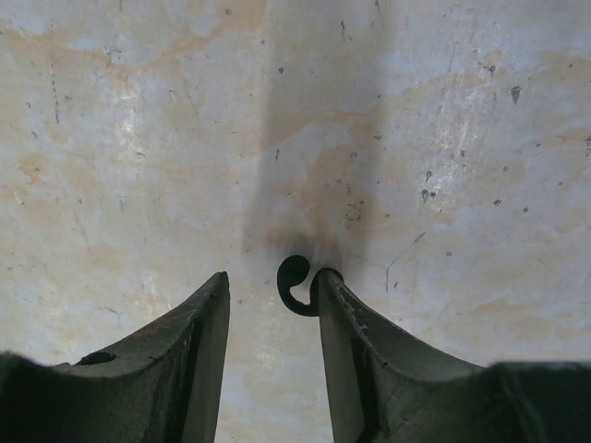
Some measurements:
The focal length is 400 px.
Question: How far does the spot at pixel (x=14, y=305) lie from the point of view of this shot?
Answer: 20.5 centimeters

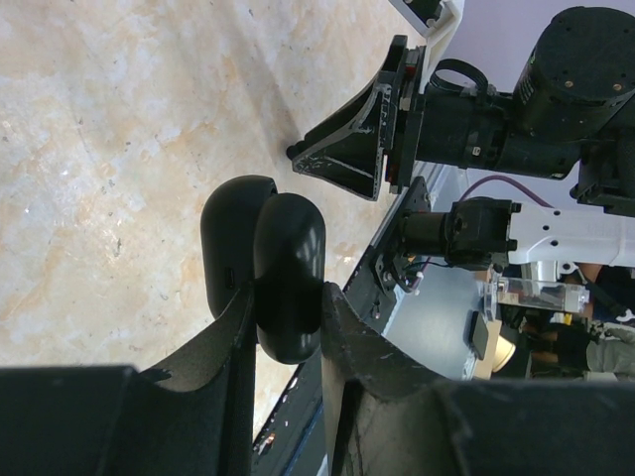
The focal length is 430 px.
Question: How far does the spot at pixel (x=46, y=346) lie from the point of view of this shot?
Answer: 23.2 centimeters

